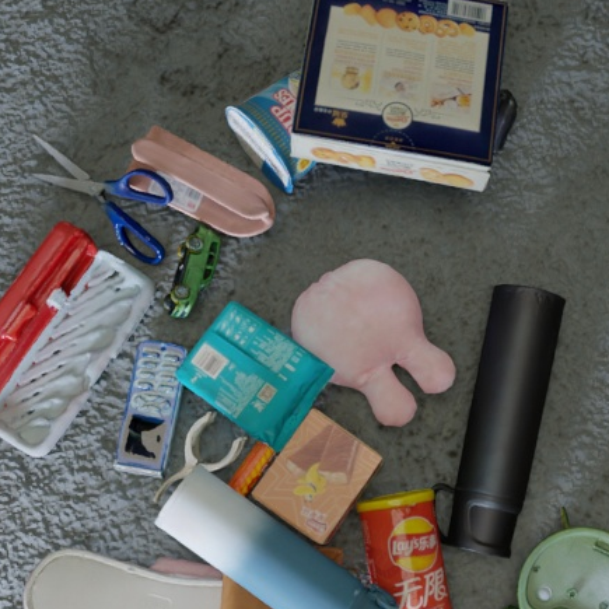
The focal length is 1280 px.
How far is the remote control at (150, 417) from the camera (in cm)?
120.1
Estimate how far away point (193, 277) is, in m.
1.191
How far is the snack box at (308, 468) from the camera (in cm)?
115.3
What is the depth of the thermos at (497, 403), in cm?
117.4
